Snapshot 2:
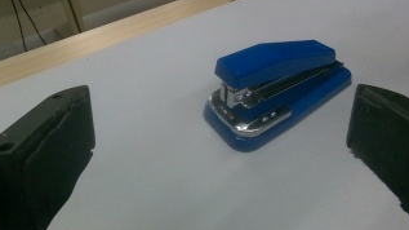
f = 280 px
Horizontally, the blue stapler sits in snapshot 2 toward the right.
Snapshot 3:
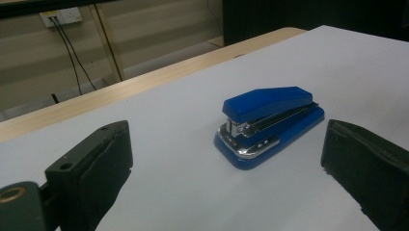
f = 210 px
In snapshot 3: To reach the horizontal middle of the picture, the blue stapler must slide left.
